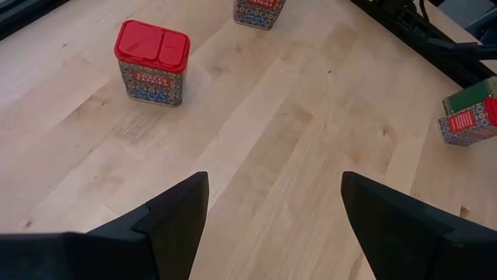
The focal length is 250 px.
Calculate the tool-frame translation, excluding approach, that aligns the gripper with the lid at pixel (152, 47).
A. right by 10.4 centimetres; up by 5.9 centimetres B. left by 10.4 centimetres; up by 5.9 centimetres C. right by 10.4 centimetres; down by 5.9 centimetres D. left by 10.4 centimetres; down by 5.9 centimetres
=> B
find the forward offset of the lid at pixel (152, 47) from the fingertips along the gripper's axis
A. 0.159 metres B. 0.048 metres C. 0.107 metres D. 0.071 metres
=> A
